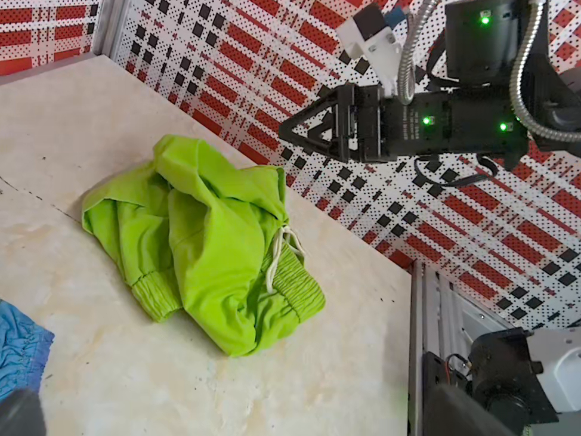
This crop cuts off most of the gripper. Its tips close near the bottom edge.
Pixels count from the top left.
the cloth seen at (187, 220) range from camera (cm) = 45.6
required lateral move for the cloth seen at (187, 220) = left
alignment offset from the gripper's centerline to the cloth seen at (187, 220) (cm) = left: 4.6, then down: 15.2
